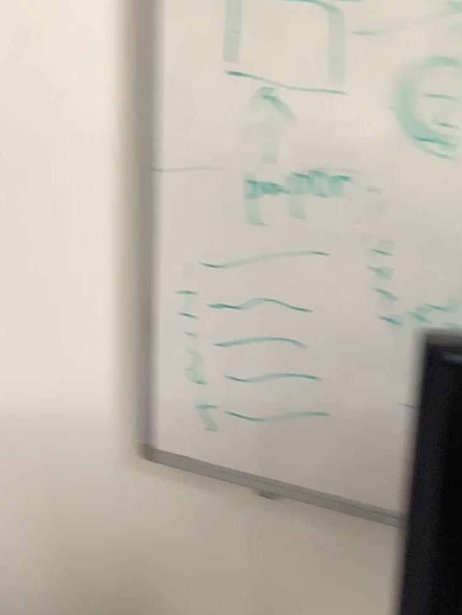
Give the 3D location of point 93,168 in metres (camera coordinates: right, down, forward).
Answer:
(-0.14, -0.15, 1.05)

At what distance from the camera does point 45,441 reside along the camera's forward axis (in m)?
1.20

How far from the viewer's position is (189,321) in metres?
1.05

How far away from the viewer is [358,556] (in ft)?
3.54

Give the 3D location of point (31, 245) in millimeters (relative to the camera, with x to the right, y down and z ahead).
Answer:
(-222, -69, 1117)

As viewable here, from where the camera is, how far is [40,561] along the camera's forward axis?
1267 mm

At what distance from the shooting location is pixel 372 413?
1.00m

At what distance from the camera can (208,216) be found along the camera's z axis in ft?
3.28

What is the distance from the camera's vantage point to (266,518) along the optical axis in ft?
3.65

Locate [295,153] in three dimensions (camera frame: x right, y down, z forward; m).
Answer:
(0.06, -0.14, 0.95)

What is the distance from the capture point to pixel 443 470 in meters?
0.69

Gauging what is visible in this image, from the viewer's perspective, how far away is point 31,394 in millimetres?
1184

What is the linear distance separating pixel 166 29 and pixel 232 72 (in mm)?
79
